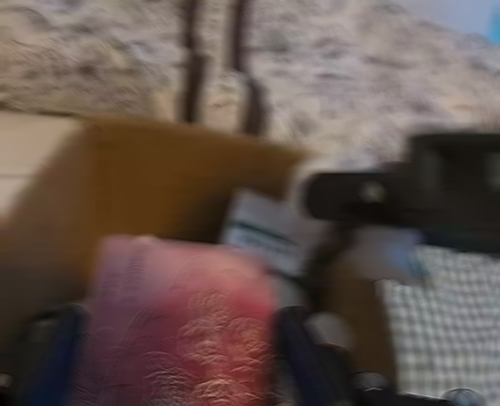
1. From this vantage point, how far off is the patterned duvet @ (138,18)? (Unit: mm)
Approx. 592 mm.
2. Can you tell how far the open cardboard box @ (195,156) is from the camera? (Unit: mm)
Approx. 292 mm.
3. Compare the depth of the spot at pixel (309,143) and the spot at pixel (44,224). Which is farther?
The spot at pixel (309,143).
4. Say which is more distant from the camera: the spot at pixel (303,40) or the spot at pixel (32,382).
The spot at pixel (303,40).
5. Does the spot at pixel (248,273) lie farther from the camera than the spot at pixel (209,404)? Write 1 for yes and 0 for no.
1
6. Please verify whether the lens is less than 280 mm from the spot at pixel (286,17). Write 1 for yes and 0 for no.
0
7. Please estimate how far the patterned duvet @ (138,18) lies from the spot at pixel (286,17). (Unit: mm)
Approx. 291 mm.
